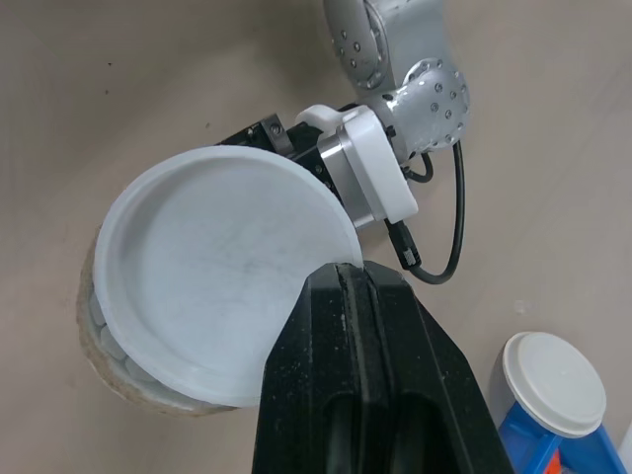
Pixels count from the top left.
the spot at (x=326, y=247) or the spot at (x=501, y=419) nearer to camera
The spot at (x=326, y=247).
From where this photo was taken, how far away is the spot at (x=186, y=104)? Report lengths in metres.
Roughly 0.237 m.
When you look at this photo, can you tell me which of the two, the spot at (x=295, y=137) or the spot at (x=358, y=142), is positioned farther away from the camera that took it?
The spot at (x=295, y=137).
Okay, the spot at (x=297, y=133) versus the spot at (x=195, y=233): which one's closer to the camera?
The spot at (x=195, y=233).
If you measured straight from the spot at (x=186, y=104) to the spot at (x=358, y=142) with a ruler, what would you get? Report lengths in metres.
Roughly 0.144 m.
